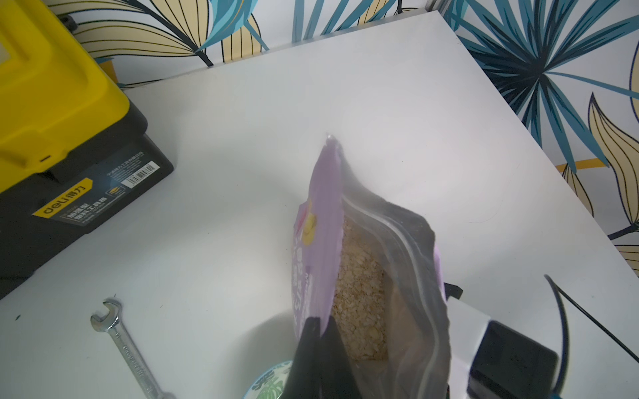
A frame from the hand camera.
Question: Would you say the surface at (573, 229) or the surface at (136, 283) is farther from the camera? Reply in plain English.
Answer: Measured from the camera, the farther of the surface at (573, 229) and the surface at (136, 283) is the surface at (573, 229).

Question: From this vantage point, how far off is the surface at (127, 18)? Reply in plain English.
Answer: The scene depth at the surface at (127, 18) is 31.0 cm.

Question: For this image, determine the depth of the surface at (225, 189). Reply in plain English.
Answer: The photo places the surface at (225, 189) at a depth of 33.3 cm.

Question: State how much farther from the camera the surface at (475, 87) is than the surface at (246, 311). Reply in plain English.
Answer: Along the optical axis, the surface at (475, 87) is offset behind the surface at (246, 311) by 16.8 cm.

Question: what is distance of the surface at (278, 19) to the camera
Reply in plain English.
Answer: The camera sees the surface at (278, 19) at a depth of 40.8 cm.

